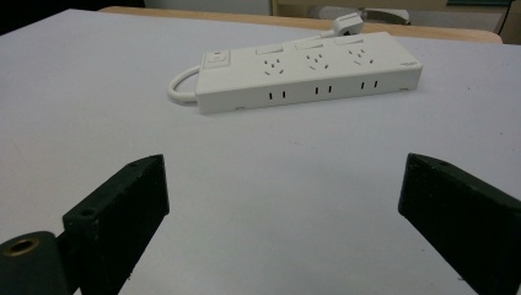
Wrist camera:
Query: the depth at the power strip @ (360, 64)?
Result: approx. 25.6cm
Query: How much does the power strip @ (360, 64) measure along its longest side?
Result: approx. 21.1cm
